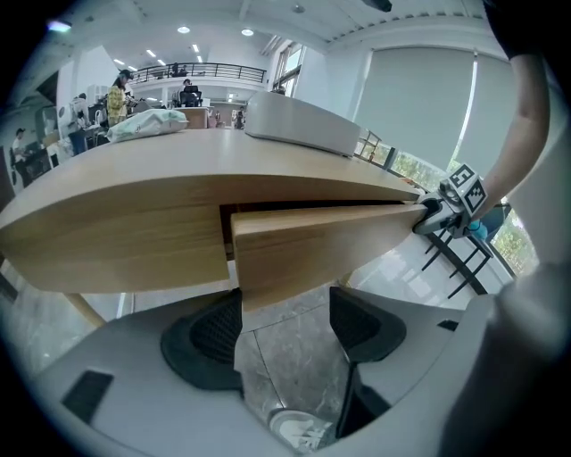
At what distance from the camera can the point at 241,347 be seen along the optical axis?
0.980 ft

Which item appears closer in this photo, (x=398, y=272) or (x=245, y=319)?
(x=245, y=319)

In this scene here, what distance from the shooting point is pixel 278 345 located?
32.5cm

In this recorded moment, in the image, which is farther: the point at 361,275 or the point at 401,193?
the point at 361,275

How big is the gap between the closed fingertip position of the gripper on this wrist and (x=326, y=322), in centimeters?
43.3

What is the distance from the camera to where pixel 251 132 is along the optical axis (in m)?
0.23

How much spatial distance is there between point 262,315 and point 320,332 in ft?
0.67

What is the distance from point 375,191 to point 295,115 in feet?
0.68

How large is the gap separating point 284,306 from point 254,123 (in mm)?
524

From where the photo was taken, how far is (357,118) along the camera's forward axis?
1921mm

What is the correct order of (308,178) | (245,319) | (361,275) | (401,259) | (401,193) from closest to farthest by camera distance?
(308,178)
(401,193)
(245,319)
(361,275)
(401,259)

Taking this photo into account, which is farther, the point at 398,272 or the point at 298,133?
the point at 398,272

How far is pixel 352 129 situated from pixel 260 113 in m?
0.22

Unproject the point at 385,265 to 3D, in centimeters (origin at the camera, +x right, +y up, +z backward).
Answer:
(61.7, -25.2, -70.1)

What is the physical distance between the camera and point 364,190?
0.10 meters

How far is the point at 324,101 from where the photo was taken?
2.31m

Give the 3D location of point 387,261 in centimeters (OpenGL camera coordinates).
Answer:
(65.4, -24.0, -73.0)

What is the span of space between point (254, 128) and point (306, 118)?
0.10 metres

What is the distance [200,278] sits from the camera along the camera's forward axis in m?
0.13

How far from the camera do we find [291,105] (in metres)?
0.20

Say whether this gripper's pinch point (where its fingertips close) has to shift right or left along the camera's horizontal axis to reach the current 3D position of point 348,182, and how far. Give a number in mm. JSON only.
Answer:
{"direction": "right", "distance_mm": 37}

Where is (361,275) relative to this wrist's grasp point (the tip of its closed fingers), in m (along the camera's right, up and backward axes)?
(0.379, -0.204, -0.500)

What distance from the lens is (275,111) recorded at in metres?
0.20

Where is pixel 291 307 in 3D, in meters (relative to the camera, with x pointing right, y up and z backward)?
(0.020, -0.291, -0.430)

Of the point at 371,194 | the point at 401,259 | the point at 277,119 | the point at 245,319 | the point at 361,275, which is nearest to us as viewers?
the point at 371,194

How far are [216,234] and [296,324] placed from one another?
1.449 feet

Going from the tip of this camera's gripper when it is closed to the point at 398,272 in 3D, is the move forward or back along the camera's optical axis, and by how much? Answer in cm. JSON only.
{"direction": "forward", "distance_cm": 56.0}
